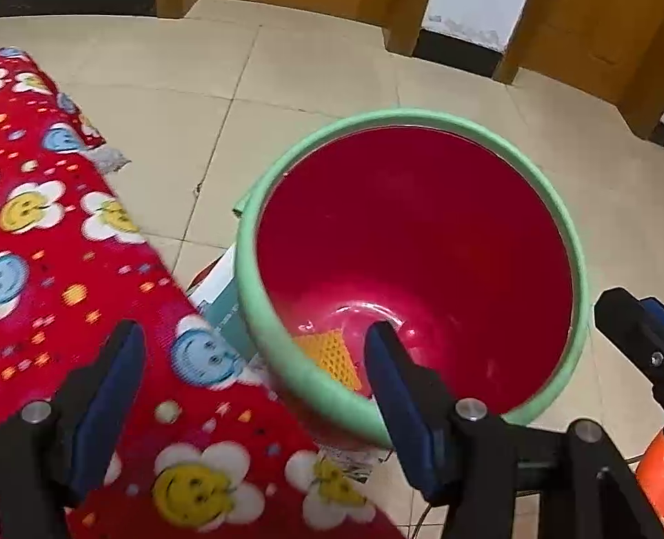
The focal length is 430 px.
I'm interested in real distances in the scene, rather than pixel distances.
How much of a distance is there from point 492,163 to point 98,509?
1.098ft

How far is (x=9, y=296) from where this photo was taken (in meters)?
0.150

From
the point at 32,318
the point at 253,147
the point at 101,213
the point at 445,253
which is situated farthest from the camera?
the point at 253,147

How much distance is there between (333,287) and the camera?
466mm

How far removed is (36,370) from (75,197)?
9.3 centimetres

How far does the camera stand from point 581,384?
851mm

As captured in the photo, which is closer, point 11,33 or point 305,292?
point 305,292

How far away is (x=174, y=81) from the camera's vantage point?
1.103 metres

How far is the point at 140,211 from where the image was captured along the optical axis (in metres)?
0.847

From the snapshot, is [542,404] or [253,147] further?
[253,147]

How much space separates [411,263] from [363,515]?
0.323 meters

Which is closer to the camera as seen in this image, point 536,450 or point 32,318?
point 536,450

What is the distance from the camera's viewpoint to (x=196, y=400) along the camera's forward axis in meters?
0.152

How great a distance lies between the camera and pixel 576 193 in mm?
1207

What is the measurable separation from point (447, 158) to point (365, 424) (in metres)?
0.228

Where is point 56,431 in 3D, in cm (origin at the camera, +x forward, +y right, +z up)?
(6.5, -5.1, -3.4)

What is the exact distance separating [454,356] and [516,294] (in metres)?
0.120

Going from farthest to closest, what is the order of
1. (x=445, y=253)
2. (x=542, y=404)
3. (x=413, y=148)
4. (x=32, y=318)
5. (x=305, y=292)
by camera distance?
(x=305, y=292), (x=445, y=253), (x=413, y=148), (x=542, y=404), (x=32, y=318)

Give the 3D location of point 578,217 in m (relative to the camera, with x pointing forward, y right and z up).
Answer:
(1.149, 0.771, 0.133)

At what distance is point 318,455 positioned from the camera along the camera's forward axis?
0.504 ft

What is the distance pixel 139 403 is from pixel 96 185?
0.393 ft

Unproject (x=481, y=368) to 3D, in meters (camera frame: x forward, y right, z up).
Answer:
(0.370, 0.140, -0.093)

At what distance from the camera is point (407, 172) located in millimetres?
347
